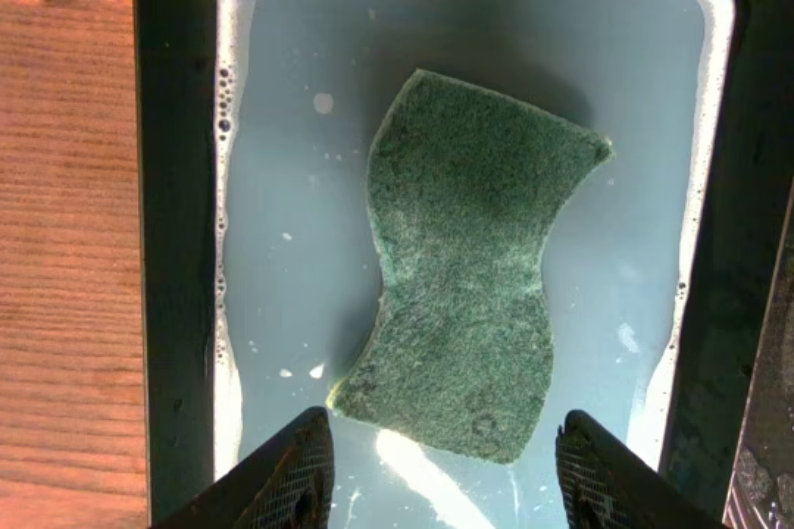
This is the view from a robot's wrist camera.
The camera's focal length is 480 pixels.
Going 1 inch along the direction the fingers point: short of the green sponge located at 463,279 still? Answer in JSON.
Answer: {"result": true}
